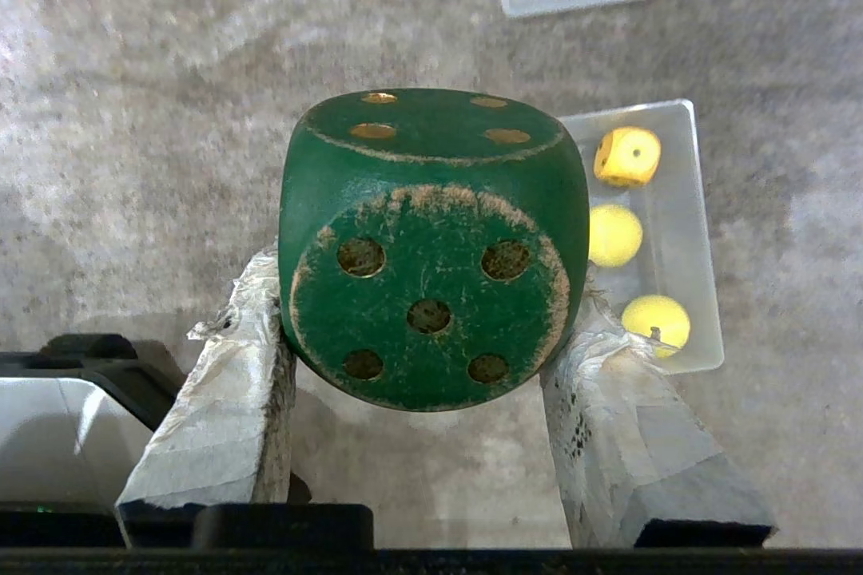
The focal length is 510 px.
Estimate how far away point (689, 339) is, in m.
0.53
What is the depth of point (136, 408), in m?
0.36
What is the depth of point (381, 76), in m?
0.59
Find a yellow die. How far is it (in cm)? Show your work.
Position in the image: (626, 166)
Edge pixels: (597, 150), (657, 163)
Size in pixels = sqrt((657 - 597)^2 + (163 - 150)^2) = 61 px
Actual size ≈ 6.1 cm
Distance = focal length * actual size / size in pixels = 510 * 6.1 / 61 = 51.0 cm
